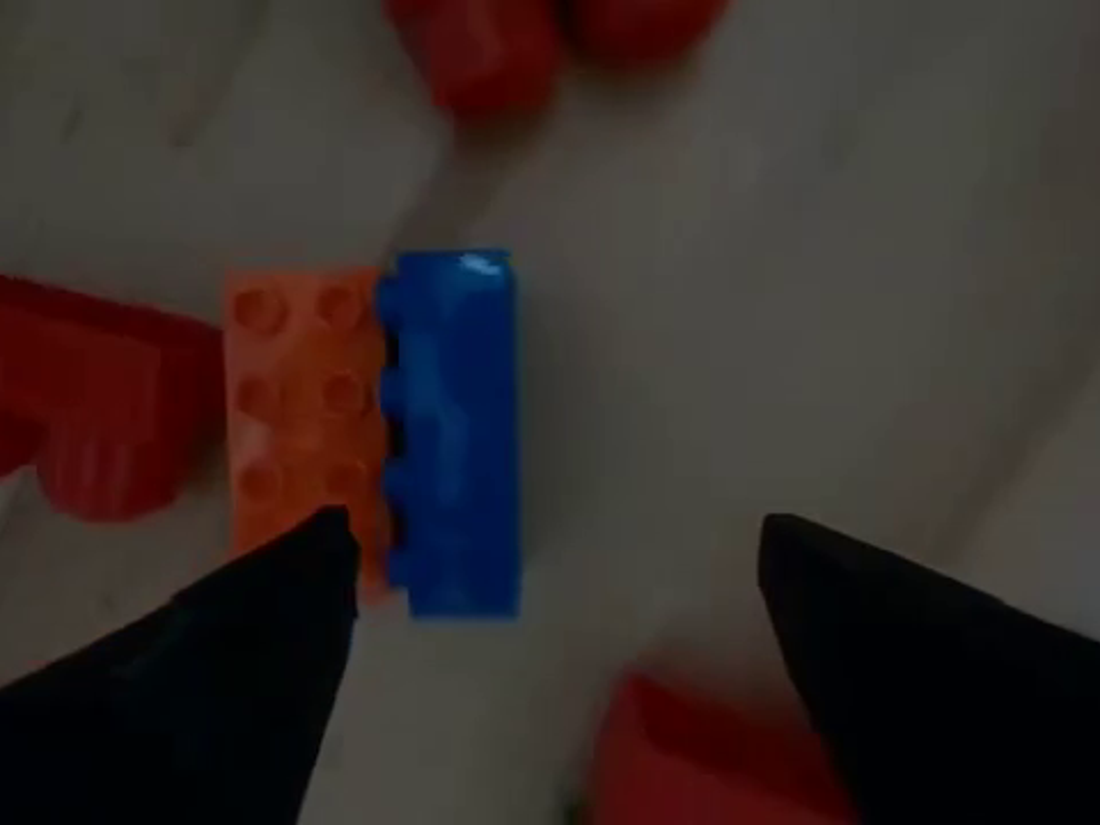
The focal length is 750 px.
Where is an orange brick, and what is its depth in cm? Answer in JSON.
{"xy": [303, 418], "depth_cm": 13.0}
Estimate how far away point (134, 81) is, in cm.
16.1
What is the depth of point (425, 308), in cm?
12.3
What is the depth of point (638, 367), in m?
0.159
